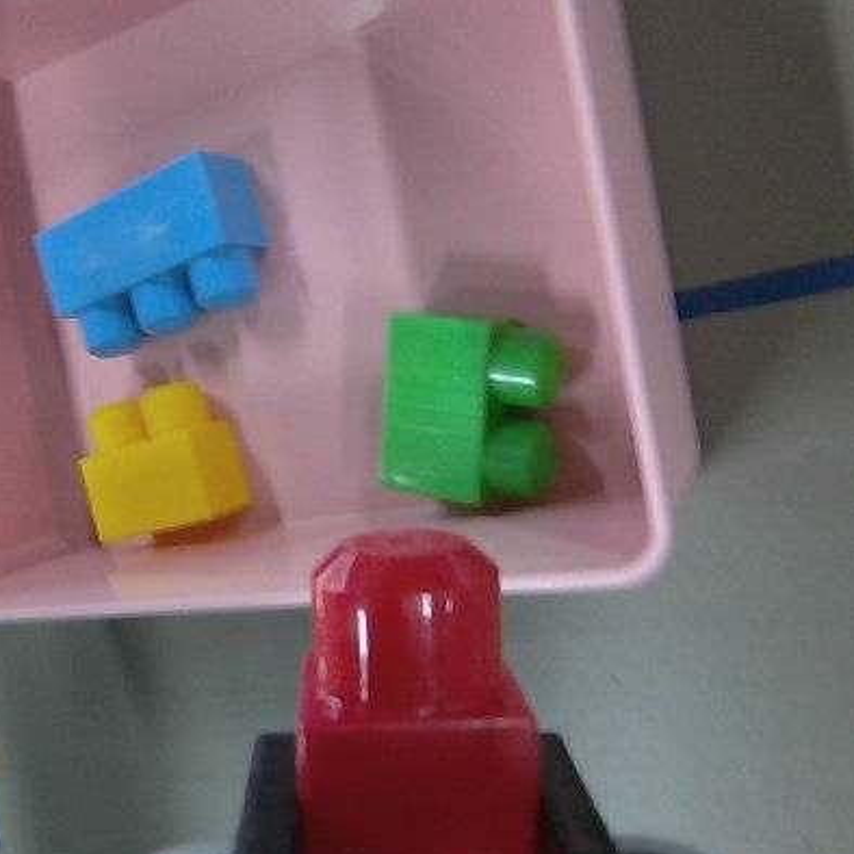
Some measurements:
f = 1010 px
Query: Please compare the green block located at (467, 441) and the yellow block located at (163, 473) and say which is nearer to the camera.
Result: the green block
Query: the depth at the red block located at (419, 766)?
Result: 0.131 metres
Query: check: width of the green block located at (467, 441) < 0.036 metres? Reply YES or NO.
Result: NO
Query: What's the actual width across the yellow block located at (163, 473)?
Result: 0.063 metres
